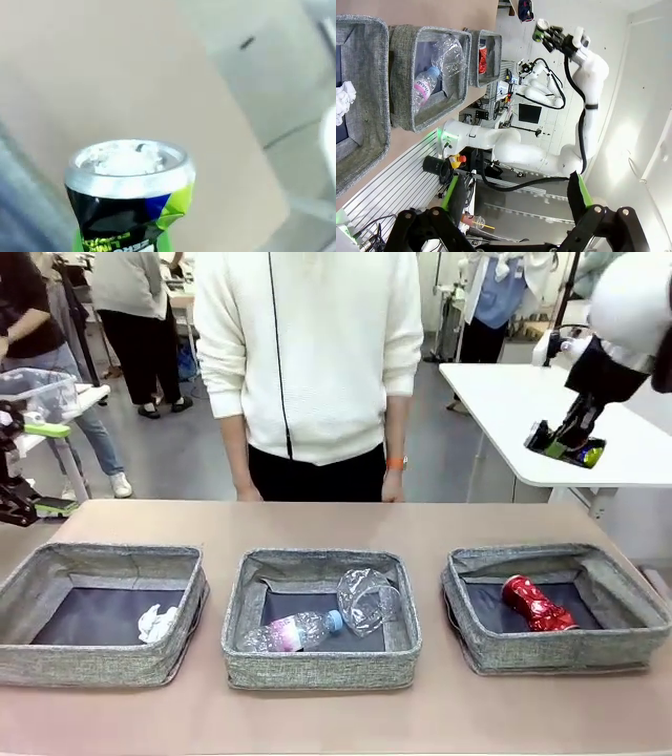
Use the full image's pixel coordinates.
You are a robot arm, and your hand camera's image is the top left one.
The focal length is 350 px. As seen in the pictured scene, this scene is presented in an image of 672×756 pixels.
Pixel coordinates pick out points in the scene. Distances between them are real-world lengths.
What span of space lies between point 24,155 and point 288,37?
1527 mm

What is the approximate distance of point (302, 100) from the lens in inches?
64.61

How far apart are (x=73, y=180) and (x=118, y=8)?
1.097ft

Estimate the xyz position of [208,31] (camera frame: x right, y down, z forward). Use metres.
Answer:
(0.181, -0.407, 1.462)

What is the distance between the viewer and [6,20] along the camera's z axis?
35.9 centimetres

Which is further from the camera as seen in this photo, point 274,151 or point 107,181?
point 274,151

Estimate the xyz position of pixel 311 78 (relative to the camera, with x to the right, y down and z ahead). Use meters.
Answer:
(0.729, -0.252, 1.660)

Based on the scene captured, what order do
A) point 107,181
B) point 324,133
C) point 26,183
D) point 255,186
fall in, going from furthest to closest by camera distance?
1. point 324,133
2. point 255,186
3. point 26,183
4. point 107,181

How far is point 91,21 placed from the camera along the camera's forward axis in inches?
15.50

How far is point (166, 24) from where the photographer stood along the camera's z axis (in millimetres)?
426

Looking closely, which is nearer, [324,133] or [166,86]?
[166,86]

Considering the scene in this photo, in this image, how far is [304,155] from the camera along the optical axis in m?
1.656

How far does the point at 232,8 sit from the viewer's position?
4.937 feet

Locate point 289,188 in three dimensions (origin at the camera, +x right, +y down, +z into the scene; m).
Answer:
(0.603, 0.291, 1.626)

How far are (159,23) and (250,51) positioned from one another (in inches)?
47.12

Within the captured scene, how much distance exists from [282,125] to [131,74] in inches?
52.23

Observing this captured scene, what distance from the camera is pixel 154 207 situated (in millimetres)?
111

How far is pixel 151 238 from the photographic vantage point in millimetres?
114

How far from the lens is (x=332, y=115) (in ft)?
1.767

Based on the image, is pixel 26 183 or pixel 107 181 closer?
pixel 107 181

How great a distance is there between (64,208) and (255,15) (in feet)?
4.647

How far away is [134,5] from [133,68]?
0.080m

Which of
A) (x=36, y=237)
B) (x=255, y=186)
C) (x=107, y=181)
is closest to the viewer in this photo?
(x=107, y=181)
